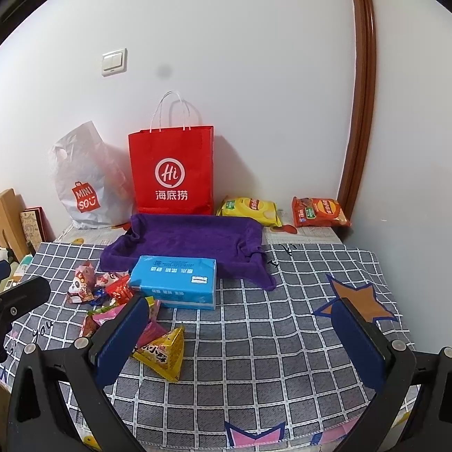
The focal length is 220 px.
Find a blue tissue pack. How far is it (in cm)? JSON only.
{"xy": [175, 278], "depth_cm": 35.1}
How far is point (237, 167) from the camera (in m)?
0.66
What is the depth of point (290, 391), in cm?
24.0
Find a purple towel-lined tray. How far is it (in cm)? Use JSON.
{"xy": [187, 240], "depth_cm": 54.1}
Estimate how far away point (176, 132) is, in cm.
48.1
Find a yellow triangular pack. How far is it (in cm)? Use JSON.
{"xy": [163, 351], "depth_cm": 24.6}
